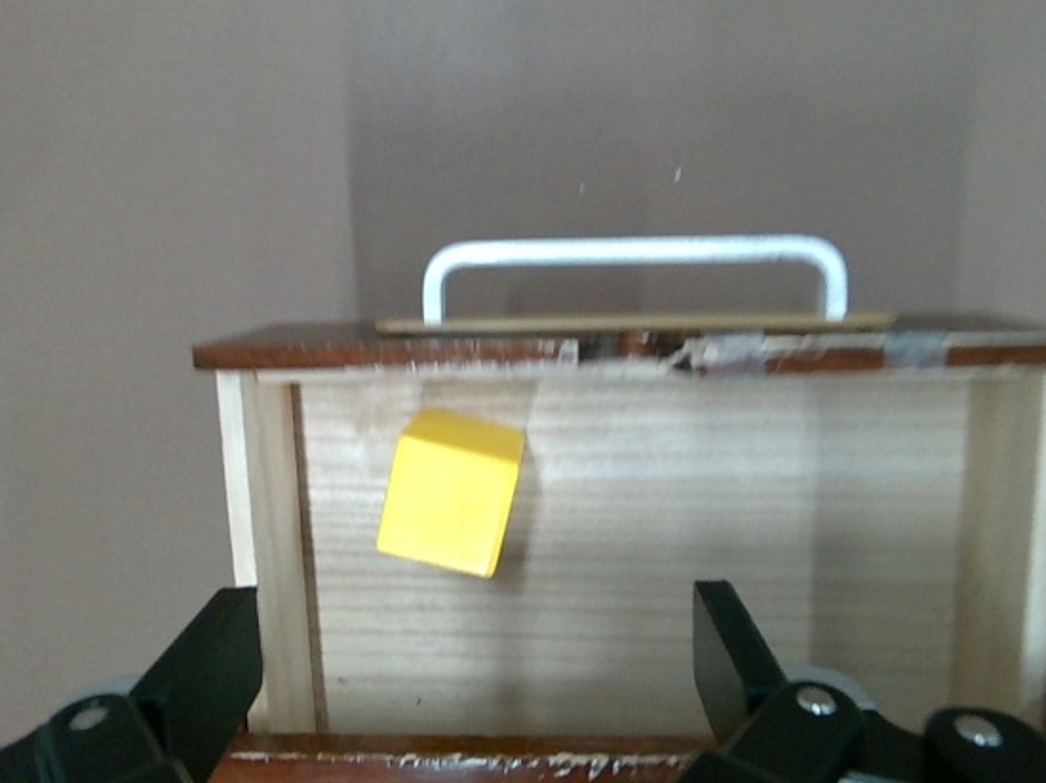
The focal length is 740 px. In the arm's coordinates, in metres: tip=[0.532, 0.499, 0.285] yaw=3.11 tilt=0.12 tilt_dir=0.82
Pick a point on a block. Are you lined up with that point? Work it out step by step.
Block: pixel (453, 493)
Where the gripper would land: (529, 382)
Error right in the image ≈ -0.026 m
Error up in the image ≈ -0.031 m
Image right, in the arm's axes = (cos(yaw), sin(yaw)) = (cos(3.11), sin(3.11)) = (-1.000, 0.032)
Image up, in the arm's axes = (-sin(yaw), cos(yaw)) = (-0.032, -1.000)
Move = error right · image right + error up · image up = -0.026 · (-1.000, 0.032) + (-0.031) · (-0.032, -1.000) = (0.027, 0.030) m
Target = tip + move = (0.532, 0.499) + (0.027, 0.030) = (0.559, 0.529) m
Length of the move = √(0.027² + 0.030²) = 0.040 m
Lined up (within 0.02 m)? 0.040 ≥ 0.02, so no
